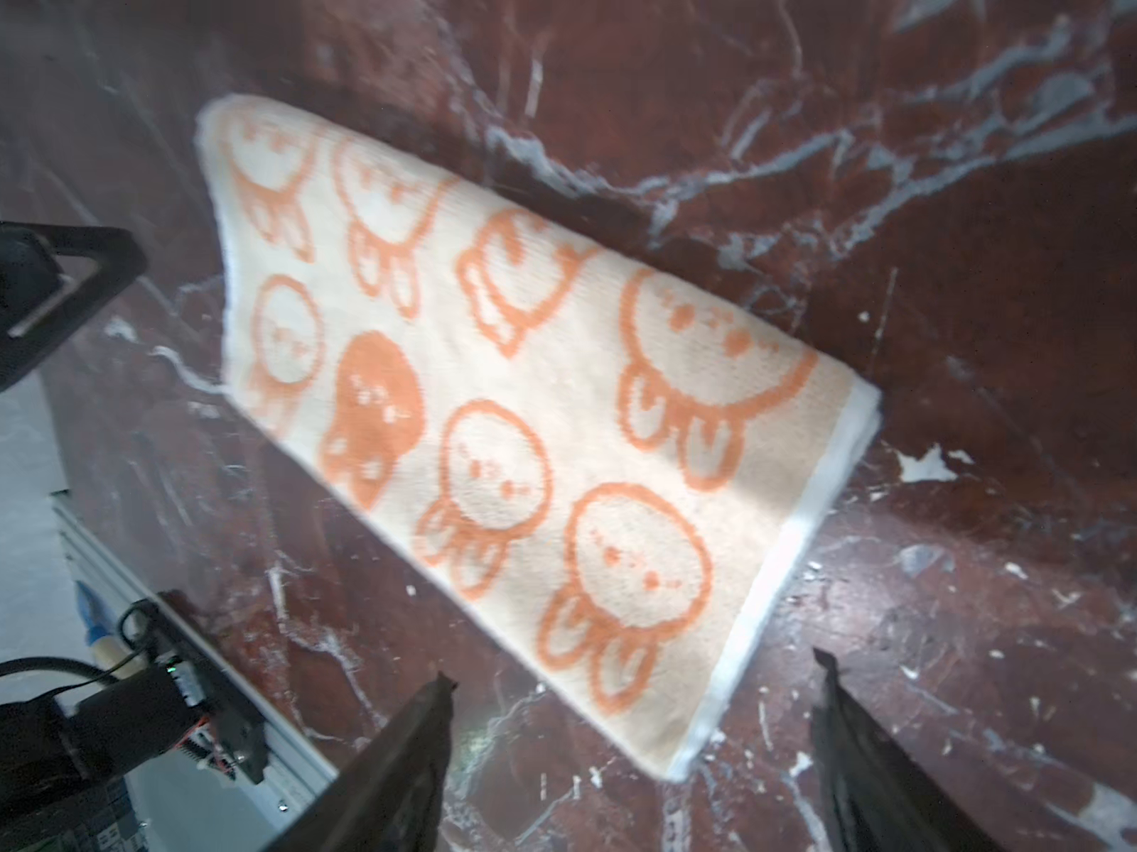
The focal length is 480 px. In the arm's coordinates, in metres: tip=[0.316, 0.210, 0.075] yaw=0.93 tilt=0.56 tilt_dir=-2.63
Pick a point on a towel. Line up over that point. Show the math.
Towel: at (583, 439)
Spot straight below the gripper: (712, 571)
Error right in the picture ≈ -0.043 m
Error up in the picture ≈ 0.032 m
Picture right, in the arm's axes = (cos(yaw), sin(yaw)) = (cos(0.93), sin(0.93)) = (0.598, 0.802)
Picture up, in the arm's axes = (-sin(yaw), cos(yaw)) = (-0.802, 0.598)
Move = error right × picture right + error up × picture up = -0.043 × (0.598, 0.802) + 0.032 × (-0.802, 0.598) = (-0.051, -0.015) m
Target = tip + move = (0.316, 0.210) + (-0.051, -0.015) = (0.265, 0.195) m
Length of the move = √((-0.051)² + (-0.015)²) = 0.053 m
Already lined up (within 0.02 m)? 0.053 ≥ 0.02, so no
